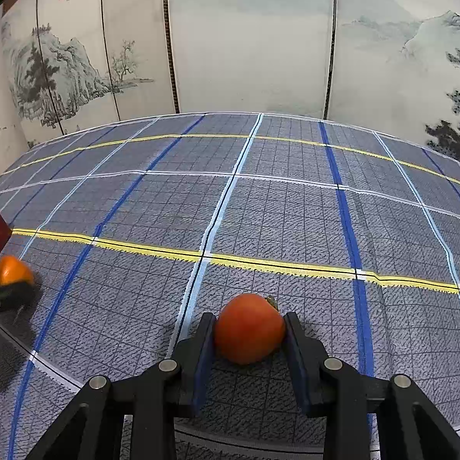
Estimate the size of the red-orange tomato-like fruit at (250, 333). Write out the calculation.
Physical size ≈ 3.0 cm
Endpoints: (224, 307), (269, 353)
Size in pixels = √((269 − 224)² + (353 − 307)²) = 64 px
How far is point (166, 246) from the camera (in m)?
0.16
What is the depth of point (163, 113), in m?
0.72
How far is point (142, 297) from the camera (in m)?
0.14
